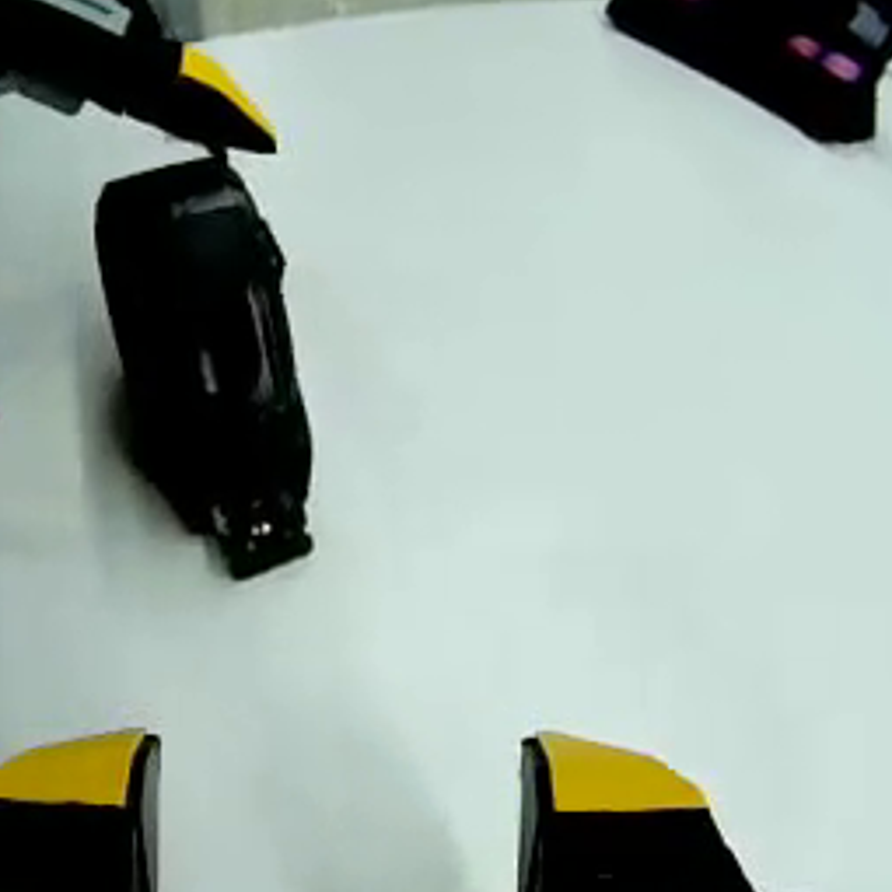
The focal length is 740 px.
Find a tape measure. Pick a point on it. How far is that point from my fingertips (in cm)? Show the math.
Where the fingertips would meet: pixel (362, 714), depth ≈ 12.5 cm
Tape measure: pixel (208, 358), depth ≈ 18.8 cm
Ahead = object depth − fingertip depth = 18.8 − 12.5 = 6.3 cm
Right of the fingertips ≈ -3.8 cm
Down from the fingertips ≈ -6.6 cm
Total distance = √(ahead² + right² + down²) = √(6.3² + (-3.8)² + (-6.6)²) = 9.9 cm
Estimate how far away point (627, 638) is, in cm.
18.0
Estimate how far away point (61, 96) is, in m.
0.226
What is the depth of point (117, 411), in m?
0.251
